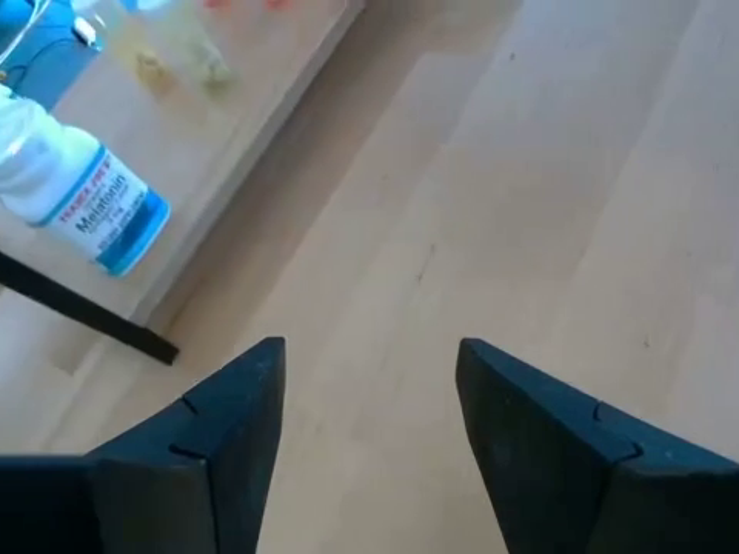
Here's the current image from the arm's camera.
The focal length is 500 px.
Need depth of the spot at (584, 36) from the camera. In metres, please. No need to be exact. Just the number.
0.32
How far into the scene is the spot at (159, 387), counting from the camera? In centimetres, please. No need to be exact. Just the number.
28
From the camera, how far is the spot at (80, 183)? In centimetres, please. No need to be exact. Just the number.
22
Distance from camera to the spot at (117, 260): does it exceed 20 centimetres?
Yes.
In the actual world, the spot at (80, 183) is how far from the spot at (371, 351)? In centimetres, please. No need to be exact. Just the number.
16
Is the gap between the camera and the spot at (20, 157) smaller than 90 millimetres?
No.
